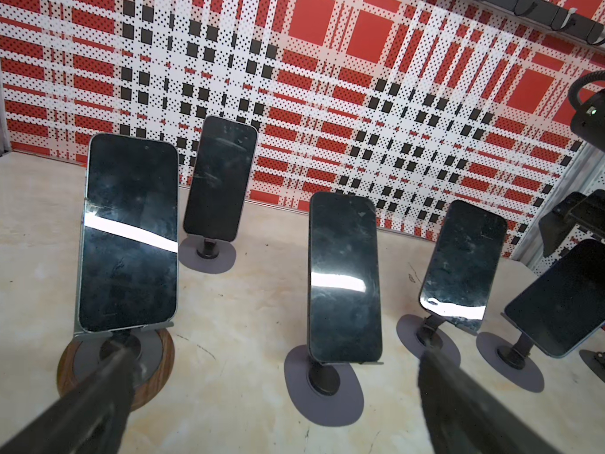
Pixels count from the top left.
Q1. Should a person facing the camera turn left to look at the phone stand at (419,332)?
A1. Yes.

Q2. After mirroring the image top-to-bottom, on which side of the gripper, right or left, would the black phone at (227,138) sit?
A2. Left.

